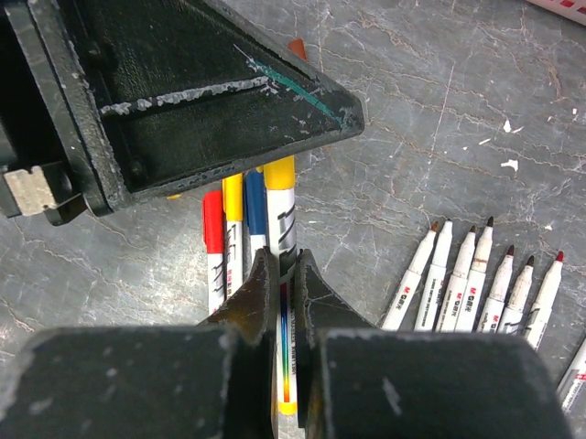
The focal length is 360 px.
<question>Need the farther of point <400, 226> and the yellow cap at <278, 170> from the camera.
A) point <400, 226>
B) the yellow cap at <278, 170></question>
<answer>A</answer>
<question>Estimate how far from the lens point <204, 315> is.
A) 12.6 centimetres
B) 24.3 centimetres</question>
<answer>B</answer>
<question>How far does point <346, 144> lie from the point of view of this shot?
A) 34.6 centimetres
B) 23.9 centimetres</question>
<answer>B</answer>
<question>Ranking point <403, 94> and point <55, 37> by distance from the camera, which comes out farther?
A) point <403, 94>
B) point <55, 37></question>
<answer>A</answer>
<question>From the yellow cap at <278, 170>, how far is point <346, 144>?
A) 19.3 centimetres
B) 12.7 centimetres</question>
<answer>B</answer>
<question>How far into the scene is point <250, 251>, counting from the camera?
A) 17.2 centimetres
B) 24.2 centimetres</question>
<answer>B</answer>
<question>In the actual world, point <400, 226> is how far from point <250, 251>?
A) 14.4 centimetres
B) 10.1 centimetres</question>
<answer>B</answer>
